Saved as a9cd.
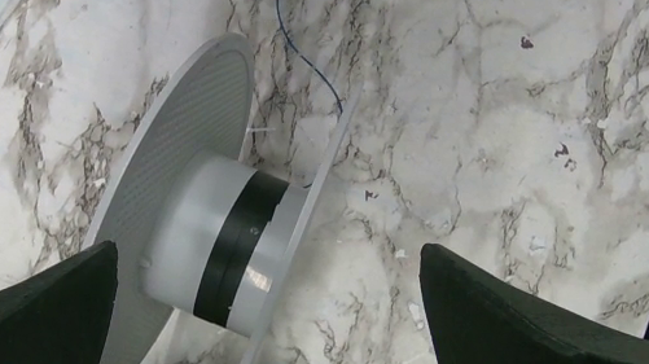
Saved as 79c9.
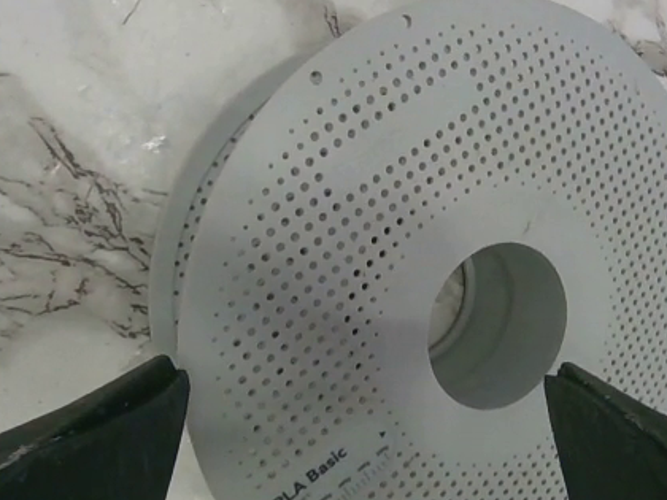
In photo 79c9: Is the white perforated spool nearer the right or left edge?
right
